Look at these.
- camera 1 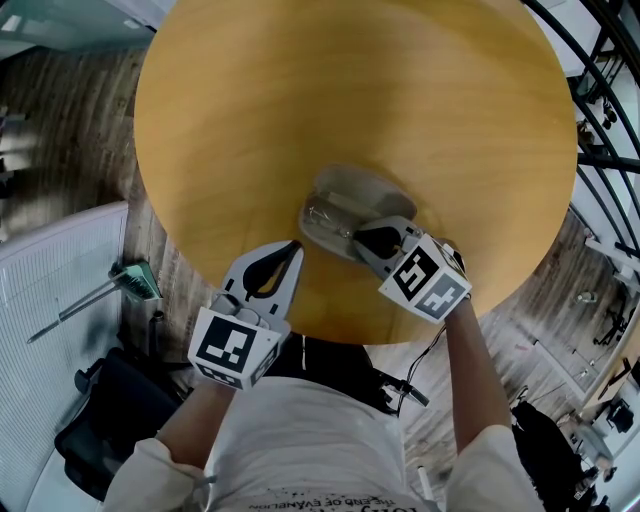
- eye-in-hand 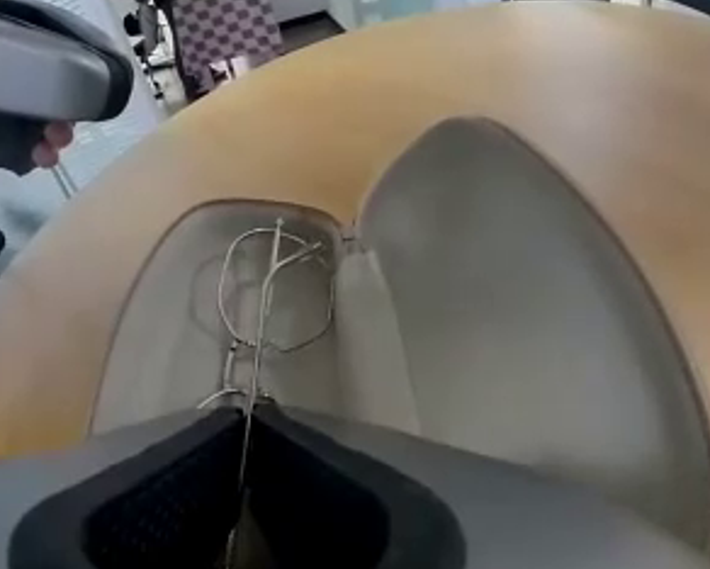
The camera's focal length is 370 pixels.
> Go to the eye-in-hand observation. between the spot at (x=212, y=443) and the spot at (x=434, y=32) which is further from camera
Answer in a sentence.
Of the two, the spot at (x=212, y=443) and the spot at (x=434, y=32), the farther is the spot at (x=434, y=32).
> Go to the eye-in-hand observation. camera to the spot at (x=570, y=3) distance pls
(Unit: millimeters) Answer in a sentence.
Seen from the camera, the spot at (x=570, y=3) lies at a depth of 407mm.
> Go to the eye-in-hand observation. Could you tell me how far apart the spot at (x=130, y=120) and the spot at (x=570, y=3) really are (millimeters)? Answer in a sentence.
The spot at (x=130, y=120) and the spot at (x=570, y=3) sit about 1118mm from each other.
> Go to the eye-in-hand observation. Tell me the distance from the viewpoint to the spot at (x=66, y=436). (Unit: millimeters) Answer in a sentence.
The spot at (x=66, y=436) lies at roughly 126mm from the camera.
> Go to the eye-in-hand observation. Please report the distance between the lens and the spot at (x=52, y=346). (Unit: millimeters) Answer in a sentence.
The distance between the camera and the spot at (x=52, y=346) comes out to 159mm.
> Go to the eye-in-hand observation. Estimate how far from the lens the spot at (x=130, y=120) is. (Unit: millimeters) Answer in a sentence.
The distance between the camera and the spot at (x=130, y=120) comes out to 901mm.
